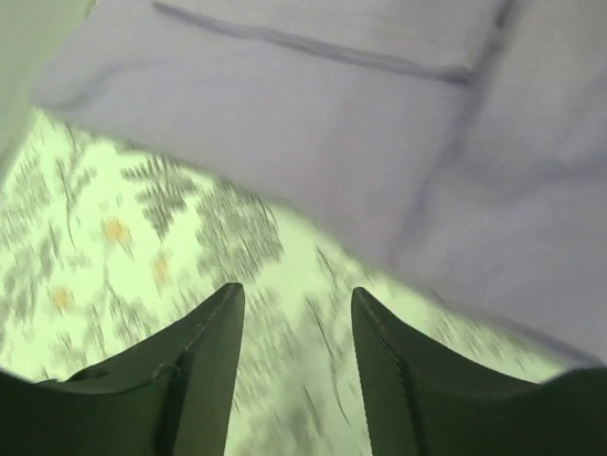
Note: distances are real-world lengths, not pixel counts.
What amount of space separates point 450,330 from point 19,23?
332 millimetres

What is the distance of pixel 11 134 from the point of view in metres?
0.31

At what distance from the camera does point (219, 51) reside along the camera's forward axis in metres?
0.26

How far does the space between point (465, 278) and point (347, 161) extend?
0.268 feet

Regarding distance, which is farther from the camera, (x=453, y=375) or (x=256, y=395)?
(x=256, y=395)

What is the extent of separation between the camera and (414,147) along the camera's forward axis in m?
0.21

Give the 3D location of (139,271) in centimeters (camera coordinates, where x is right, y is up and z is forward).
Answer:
(-9.8, -2.6, 25.7)

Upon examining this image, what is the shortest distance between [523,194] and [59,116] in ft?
0.97

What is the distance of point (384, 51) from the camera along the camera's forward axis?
212 mm

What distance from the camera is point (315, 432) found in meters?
0.21

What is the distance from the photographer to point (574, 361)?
18.2 cm

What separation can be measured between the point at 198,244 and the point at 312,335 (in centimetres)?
8.4

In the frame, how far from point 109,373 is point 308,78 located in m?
0.20

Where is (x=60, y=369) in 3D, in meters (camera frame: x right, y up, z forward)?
(-0.153, -0.089, 0.265)

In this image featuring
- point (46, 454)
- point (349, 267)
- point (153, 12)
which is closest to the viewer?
point (46, 454)

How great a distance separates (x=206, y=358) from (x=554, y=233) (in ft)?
0.55

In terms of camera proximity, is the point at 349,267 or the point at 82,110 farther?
the point at 82,110

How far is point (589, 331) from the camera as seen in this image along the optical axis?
182 mm

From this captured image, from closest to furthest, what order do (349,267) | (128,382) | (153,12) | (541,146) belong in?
(128,382)
(541,146)
(349,267)
(153,12)

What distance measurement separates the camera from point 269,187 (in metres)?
0.24

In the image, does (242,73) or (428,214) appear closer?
(428,214)

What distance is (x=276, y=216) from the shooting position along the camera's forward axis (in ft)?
0.77

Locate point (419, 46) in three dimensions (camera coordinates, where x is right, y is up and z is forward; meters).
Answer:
(0.055, 0.085, 0.206)
